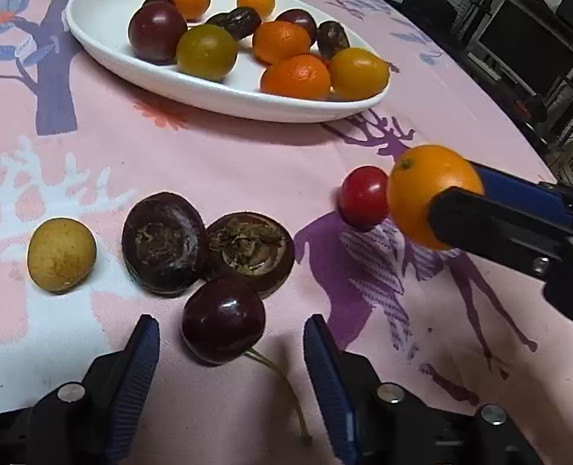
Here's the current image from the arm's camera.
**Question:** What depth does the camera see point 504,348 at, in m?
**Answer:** 0.188

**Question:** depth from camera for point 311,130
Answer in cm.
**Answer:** 23.2

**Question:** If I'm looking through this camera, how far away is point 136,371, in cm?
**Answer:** 8.5

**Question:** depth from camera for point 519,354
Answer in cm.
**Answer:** 19.0

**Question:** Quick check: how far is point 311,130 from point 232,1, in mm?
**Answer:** 197

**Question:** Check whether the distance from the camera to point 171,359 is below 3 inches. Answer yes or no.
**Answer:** No.

